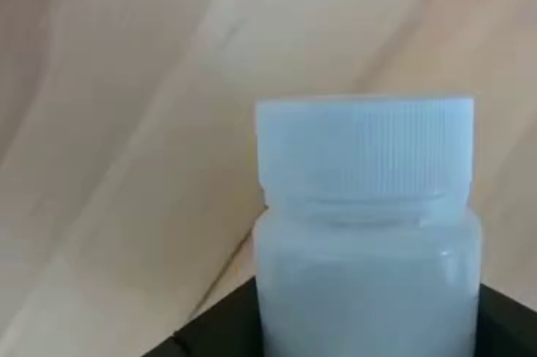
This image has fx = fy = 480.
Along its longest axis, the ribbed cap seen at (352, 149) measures 34 millimetres.
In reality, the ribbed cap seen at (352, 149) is 15 millimetres wide.
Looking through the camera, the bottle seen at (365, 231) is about 74 millimetres away.
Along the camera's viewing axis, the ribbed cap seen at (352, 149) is 70 millimetres out.
